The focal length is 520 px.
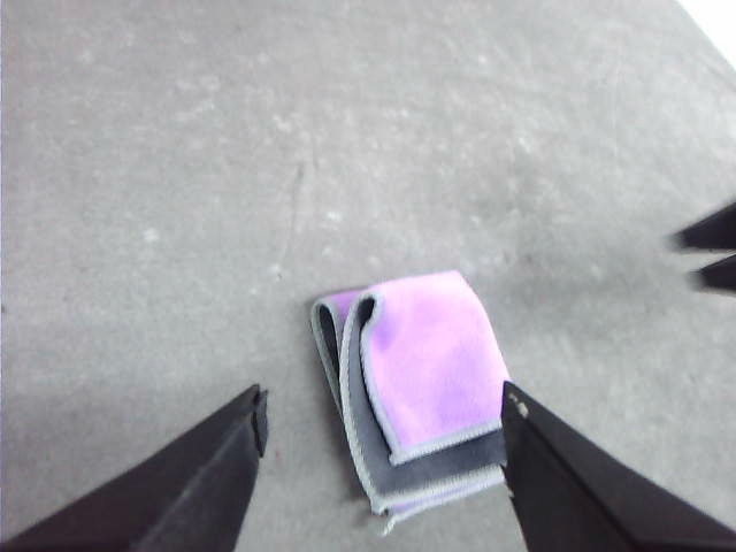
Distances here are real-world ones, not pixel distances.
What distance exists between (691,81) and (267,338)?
0.790m

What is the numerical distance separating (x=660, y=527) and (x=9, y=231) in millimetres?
336

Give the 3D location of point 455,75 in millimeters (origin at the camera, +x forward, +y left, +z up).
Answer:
(548, -76, 209)

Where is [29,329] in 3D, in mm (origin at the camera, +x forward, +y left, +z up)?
(271, 182, -28)

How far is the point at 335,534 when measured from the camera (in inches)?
10.93

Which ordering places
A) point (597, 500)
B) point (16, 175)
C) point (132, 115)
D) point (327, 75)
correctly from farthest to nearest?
point (327, 75)
point (132, 115)
point (16, 175)
point (597, 500)

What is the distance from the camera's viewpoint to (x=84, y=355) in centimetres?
27.4

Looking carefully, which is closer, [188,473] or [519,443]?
[188,473]

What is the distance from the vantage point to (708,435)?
421 millimetres

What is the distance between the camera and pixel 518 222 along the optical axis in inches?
18.29

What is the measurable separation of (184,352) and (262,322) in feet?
0.160

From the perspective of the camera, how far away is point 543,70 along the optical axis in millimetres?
626

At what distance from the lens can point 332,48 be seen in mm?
490

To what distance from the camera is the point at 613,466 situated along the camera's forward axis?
89mm

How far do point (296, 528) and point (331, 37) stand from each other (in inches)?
16.63

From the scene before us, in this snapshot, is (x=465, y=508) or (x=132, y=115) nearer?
(x=465, y=508)

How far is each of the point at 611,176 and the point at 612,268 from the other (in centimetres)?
13.3

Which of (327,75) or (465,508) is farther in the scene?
(327,75)

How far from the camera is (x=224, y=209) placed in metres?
0.354

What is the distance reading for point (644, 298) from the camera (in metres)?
0.480

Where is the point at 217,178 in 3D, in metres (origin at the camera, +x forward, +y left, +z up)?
(0.365, 0.115, 0.067)

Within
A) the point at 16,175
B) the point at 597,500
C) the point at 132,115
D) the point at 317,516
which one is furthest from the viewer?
the point at 132,115

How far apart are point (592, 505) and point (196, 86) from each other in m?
0.407
